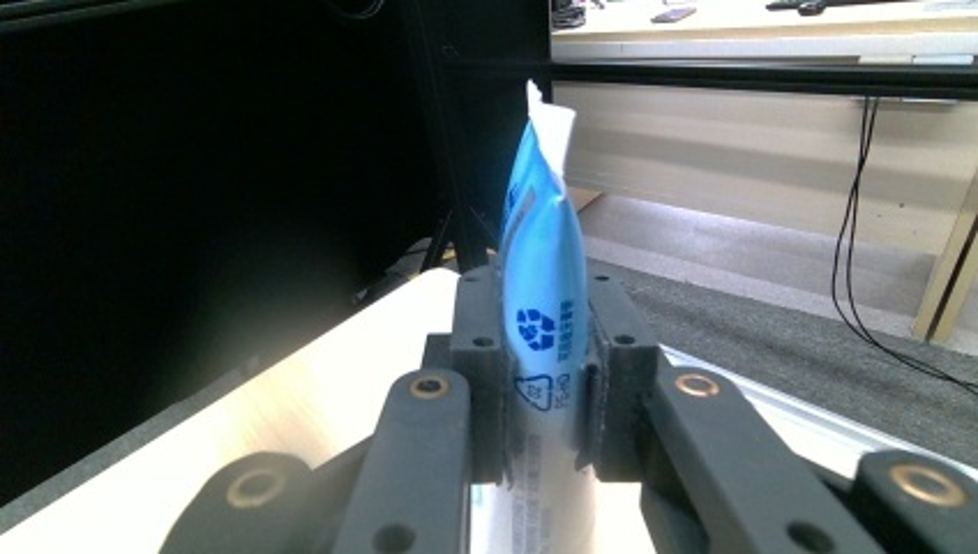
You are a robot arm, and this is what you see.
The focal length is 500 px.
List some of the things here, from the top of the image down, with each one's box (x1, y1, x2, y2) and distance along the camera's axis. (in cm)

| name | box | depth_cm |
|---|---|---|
| black panel | [0, 0, 441, 503] | 98.7 |
| white desk | [551, 0, 978, 62] | 109.8 |
| black panel | [399, 0, 549, 270] | 139.9 |
| black cable | [830, 97, 978, 395] | 105.4 |
| white desk | [0, 270, 895, 554] | 48.6 |

